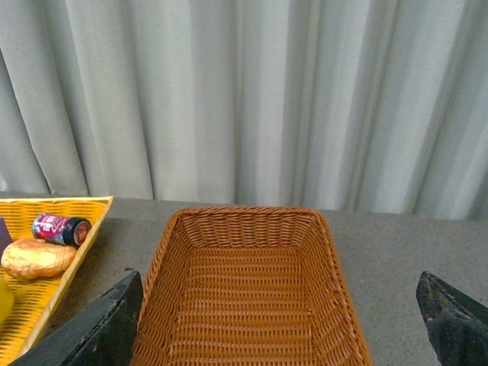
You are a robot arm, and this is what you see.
[request] How far should you strafe to line up with the brown basket at (x=248, y=318)? Answer in millimetres. Digits only. Positive means right.
[reply] -6
[request] How far does the brown basket at (x=248, y=318) lie from the point of view of this shot? Answer in millimetres. Digits only.
[reply] 420
